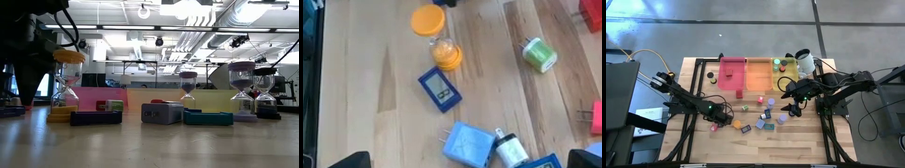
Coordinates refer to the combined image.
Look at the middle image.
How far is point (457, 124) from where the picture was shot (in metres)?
0.41

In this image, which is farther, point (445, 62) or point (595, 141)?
point (445, 62)

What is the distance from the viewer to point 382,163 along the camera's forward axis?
44.9 cm

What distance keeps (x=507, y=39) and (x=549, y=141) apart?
16.2 centimetres

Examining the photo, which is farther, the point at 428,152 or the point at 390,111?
the point at 390,111

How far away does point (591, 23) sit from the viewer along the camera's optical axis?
440 millimetres

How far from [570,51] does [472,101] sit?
0.480ft

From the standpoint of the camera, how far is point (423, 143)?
1.462ft

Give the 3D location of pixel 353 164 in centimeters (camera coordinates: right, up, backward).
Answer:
(-2.8, -2.2, -9.0)

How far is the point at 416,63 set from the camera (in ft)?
1.66

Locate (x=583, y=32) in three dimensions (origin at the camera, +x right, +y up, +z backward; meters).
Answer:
(0.177, 0.070, -0.455)

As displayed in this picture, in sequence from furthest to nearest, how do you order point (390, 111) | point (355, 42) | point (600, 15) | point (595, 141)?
1. point (355, 42)
2. point (390, 111)
3. point (600, 15)
4. point (595, 141)

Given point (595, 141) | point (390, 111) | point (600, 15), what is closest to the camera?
point (595, 141)

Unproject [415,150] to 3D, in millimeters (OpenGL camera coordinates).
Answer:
(-51, -91, -444)

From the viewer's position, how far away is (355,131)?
48.3 centimetres

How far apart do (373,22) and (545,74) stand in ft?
1.00

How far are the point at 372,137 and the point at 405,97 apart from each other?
75 millimetres

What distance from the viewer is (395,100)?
1.601 feet

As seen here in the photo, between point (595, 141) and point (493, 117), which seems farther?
point (493, 117)

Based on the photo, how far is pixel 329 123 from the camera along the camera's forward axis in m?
0.50

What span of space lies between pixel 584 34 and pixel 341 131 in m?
0.38

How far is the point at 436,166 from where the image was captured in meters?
0.43

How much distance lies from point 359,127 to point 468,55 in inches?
7.61
